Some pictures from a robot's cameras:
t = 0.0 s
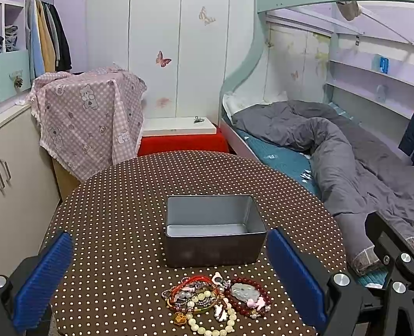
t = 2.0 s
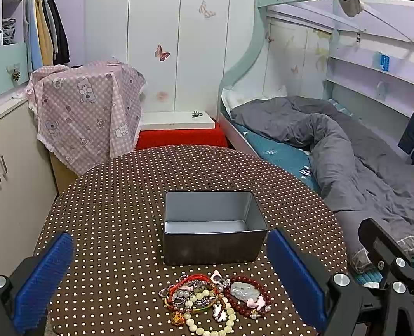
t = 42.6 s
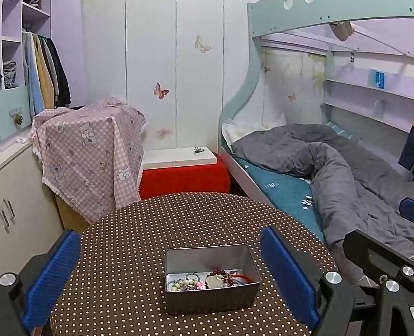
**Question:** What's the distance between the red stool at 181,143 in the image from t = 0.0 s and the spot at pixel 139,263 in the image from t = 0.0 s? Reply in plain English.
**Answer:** Straight-line distance, the red stool at 181,143 in the image from t = 0.0 s to the spot at pixel 139,263 in the image from t = 0.0 s: 140.9 cm.

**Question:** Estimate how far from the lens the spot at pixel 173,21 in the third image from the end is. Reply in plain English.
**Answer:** The camera is separated from the spot at pixel 173,21 in the third image from the end by 157.2 cm.

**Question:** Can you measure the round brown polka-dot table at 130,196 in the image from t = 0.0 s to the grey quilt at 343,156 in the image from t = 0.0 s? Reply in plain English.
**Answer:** Straight-line distance, the round brown polka-dot table at 130,196 in the image from t = 0.0 s to the grey quilt at 343,156 in the image from t = 0.0 s: 96.1 cm.

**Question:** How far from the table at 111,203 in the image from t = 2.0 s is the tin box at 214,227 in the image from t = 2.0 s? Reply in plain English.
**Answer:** The vector from the tin box at 214,227 in the image from t = 2.0 s to the table at 111,203 in the image from t = 2.0 s has a length of 19.3 cm.

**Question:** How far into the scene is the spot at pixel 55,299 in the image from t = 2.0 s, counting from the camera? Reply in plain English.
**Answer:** The spot at pixel 55,299 in the image from t = 2.0 s sits 23.1 cm from the camera.

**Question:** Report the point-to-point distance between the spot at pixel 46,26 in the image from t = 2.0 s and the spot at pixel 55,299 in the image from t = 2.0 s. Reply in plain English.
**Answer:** The segment joining the spot at pixel 46,26 in the image from t = 2.0 s and the spot at pixel 55,299 in the image from t = 2.0 s has a length of 148.1 cm.

